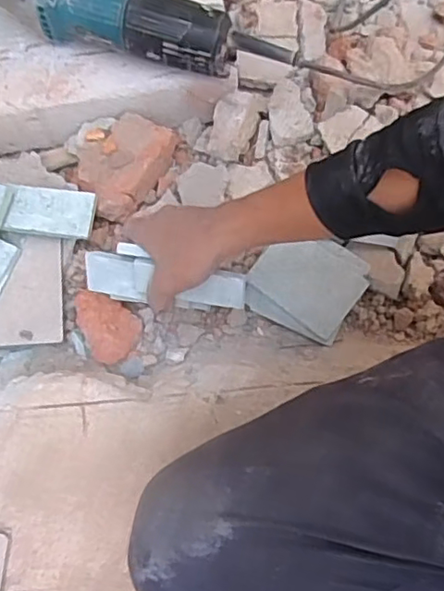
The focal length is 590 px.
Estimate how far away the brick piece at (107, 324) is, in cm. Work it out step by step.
Edge pixels: (106, 296), (106, 366)
Physical size ~ 7.0 cm
Apparent size = 366 - 296 = 70 px
Distance from the camera = focal length * physical size / apparent size = 590 * 7.0 / 70 = 59.0 cm
